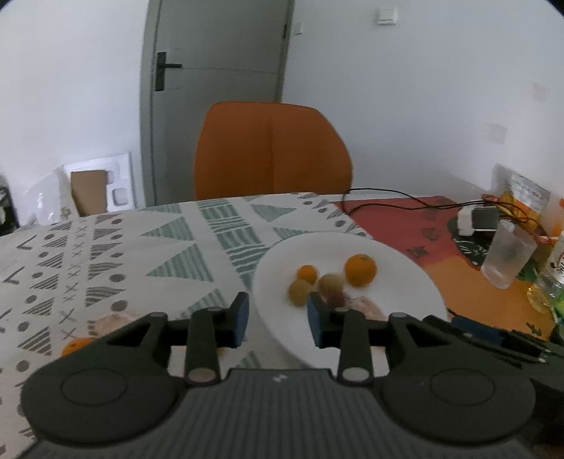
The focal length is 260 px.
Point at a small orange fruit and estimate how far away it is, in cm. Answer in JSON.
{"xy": [361, 268], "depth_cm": 29.1}
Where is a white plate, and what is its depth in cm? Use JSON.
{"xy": [402, 287], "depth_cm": 28.6}
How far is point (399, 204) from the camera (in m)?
0.58
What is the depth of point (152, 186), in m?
1.51
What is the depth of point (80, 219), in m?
0.35
